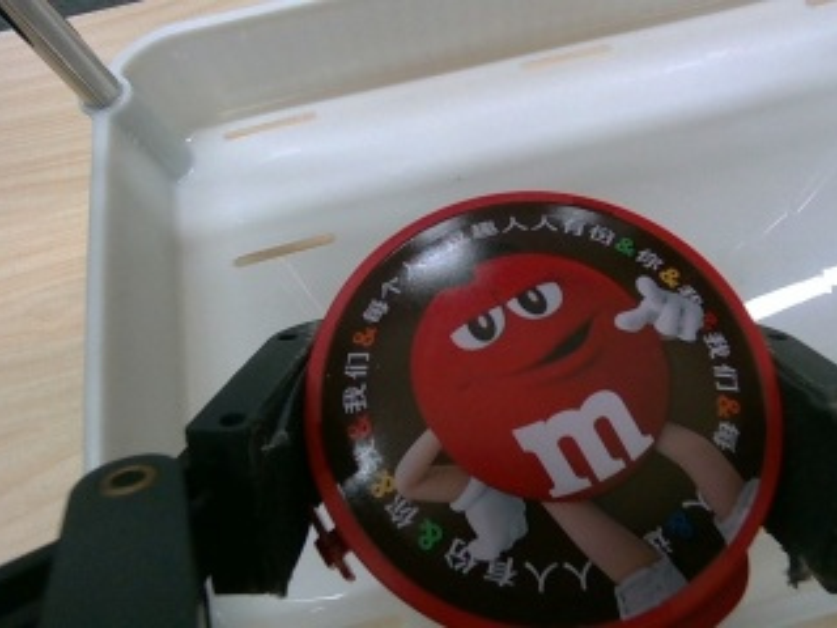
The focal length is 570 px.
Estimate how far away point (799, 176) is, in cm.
20.5
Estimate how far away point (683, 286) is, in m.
0.085
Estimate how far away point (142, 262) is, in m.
0.182
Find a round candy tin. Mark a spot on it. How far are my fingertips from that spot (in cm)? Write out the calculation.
Where the fingertips would meet: at (527, 351), depth ≈ 11.4 cm
Round candy tin: at (545, 435), depth ≈ 7.5 cm
Forward = object depth - fingertip depth = 7.5 - 11.4 = -3.9 cm
Right of the fingertips ≈ -0.1 cm
Down from the fingertips ≈ 0.9 cm
Total distance = √(forward² + right² + down²) = √((-3.9)² + (-0.1)² + 0.9²) = 4.0 cm
